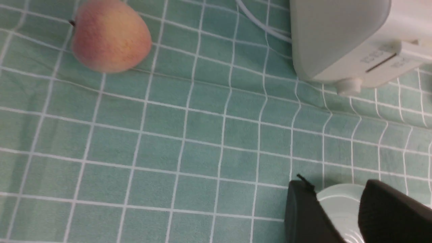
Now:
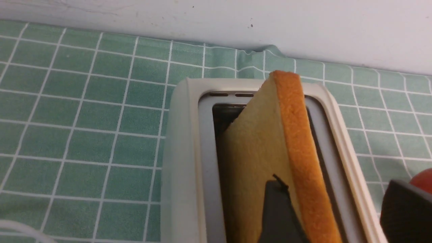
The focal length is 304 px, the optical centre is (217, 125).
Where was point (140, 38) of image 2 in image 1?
out of view
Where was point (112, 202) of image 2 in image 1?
out of view
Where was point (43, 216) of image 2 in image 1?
out of view
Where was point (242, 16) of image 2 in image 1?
out of view
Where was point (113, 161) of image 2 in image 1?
out of view
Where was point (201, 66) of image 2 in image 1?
out of view
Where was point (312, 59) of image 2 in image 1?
out of view
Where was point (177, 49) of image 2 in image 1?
out of view
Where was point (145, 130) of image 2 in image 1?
out of view
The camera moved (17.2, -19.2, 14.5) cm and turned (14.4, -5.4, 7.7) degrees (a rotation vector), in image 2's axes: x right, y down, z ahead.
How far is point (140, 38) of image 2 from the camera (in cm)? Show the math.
Match in image 1: out of view, so can't triangulate
Depth ≈ 44.3 cm
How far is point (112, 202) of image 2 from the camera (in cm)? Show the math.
Match in image 1: out of view, so can't triangulate
Depth ≈ 32.4 cm
